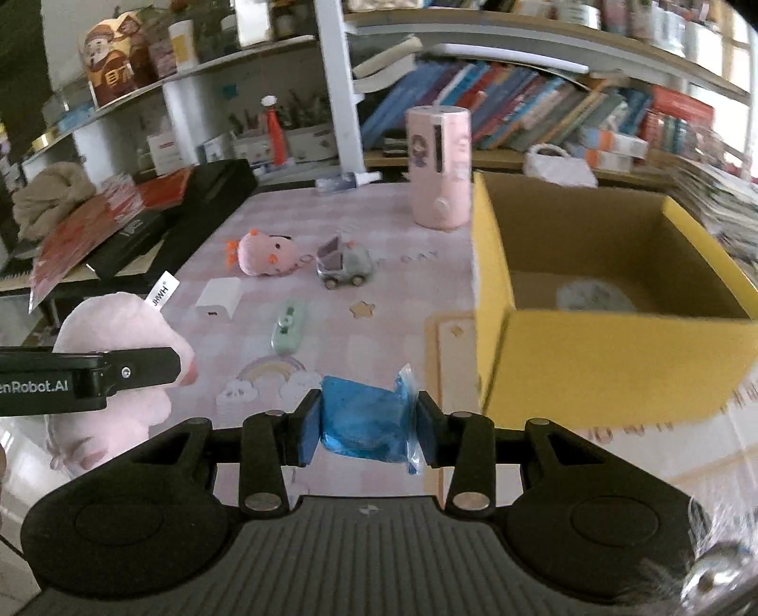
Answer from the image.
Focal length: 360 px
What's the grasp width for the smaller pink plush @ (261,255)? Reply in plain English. 0.049 m wide.
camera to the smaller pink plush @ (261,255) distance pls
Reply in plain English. I'd say 0.395 m.
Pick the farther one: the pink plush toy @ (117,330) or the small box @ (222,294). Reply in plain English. The small box.
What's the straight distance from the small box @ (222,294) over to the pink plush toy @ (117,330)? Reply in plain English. Somewhere around 0.238 m.
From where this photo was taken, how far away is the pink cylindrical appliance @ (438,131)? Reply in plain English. The camera is 0.371 m from the pink cylindrical appliance @ (438,131).
